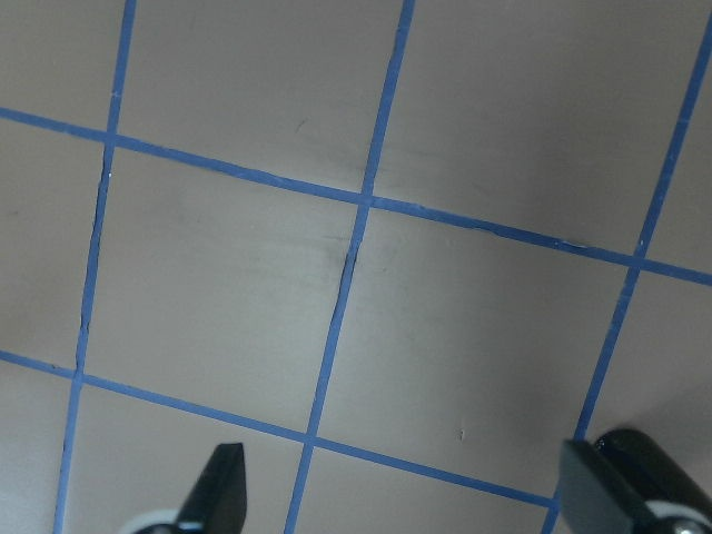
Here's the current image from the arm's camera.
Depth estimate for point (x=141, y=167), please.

~47.3 centimetres

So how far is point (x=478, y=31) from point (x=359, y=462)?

~40.3 centimetres

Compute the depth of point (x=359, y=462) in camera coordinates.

~49.8 centimetres

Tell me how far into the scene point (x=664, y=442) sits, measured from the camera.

~46.4 centimetres

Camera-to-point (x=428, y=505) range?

~49.8 centimetres

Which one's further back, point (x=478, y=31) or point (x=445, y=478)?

point (x=445, y=478)

